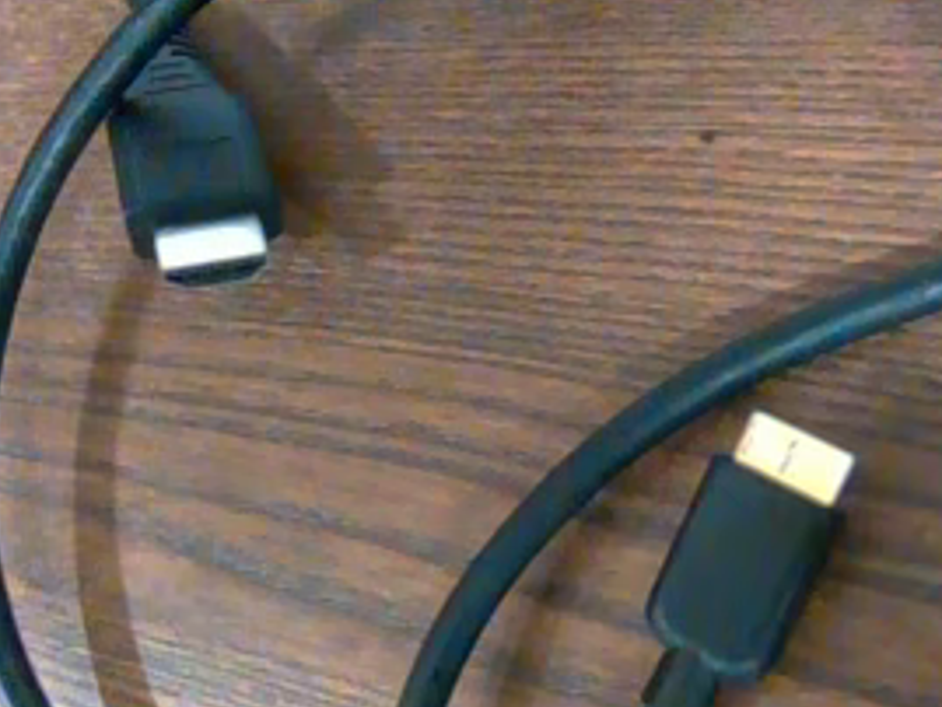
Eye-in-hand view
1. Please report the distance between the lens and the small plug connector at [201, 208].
~15.4cm
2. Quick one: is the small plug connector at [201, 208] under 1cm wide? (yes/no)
no
